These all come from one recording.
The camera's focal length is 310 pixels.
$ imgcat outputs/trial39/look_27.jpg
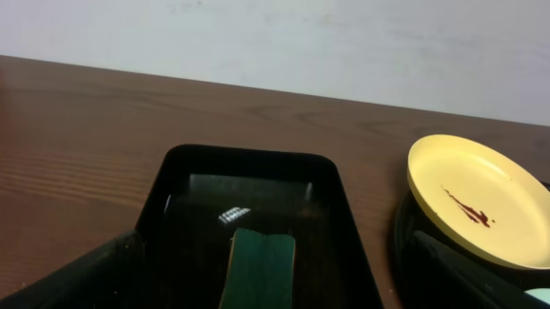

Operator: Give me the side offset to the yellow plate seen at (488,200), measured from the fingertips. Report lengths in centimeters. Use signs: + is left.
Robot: -25
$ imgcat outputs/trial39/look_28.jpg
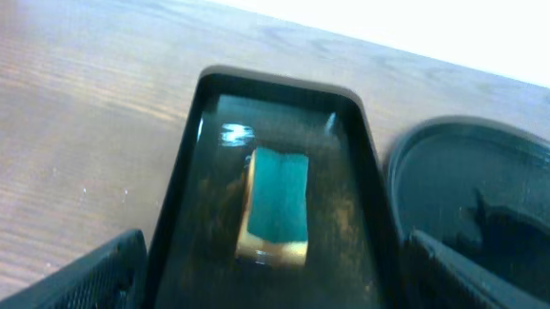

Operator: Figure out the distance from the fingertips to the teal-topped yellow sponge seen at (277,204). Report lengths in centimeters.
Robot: 16
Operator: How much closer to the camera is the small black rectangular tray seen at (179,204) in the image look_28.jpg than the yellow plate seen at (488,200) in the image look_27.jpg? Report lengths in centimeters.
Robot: 10
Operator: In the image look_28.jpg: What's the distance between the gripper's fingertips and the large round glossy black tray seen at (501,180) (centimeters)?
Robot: 39
